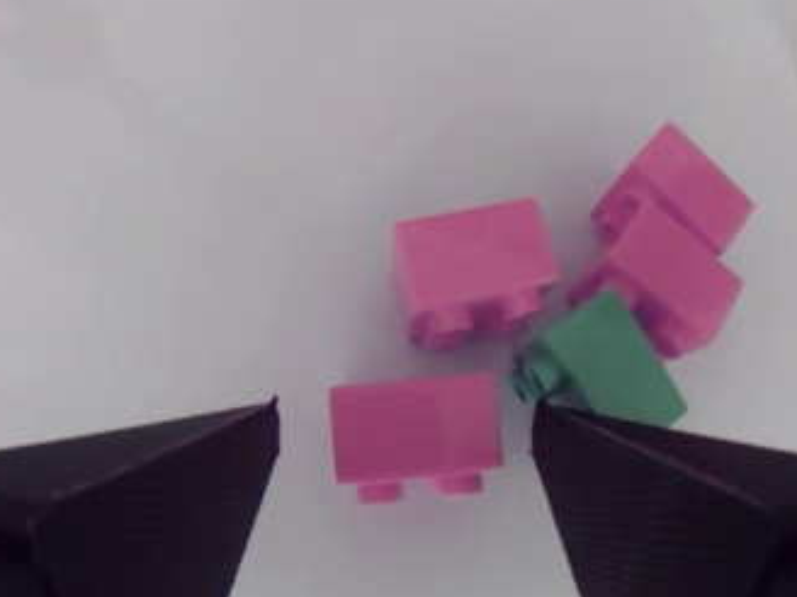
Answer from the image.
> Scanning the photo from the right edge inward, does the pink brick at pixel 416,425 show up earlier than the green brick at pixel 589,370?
No
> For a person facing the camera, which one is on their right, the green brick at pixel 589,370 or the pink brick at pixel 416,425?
The pink brick
